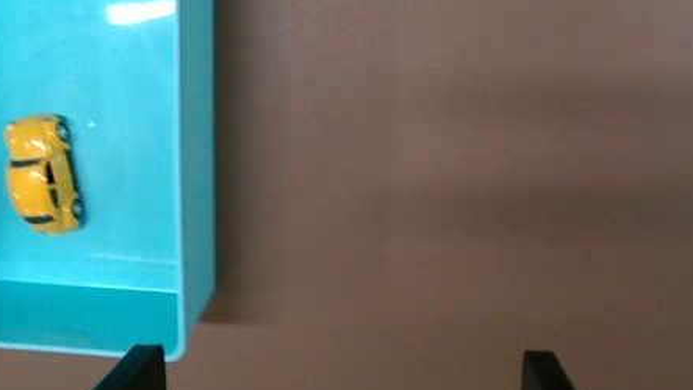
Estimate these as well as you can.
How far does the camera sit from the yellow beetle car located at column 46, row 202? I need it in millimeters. 512 mm
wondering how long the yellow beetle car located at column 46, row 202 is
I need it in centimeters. 10.3 cm
